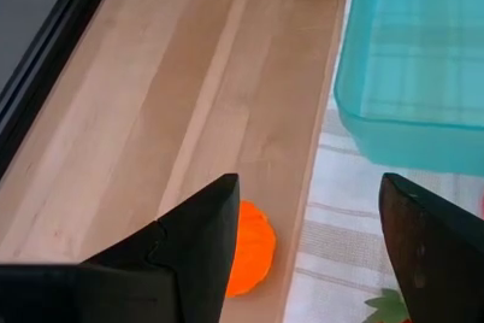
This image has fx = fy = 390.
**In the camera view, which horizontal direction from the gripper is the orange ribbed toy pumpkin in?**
Left

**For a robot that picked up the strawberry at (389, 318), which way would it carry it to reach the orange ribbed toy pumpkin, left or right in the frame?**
Left

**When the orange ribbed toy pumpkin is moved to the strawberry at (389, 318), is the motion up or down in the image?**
Down

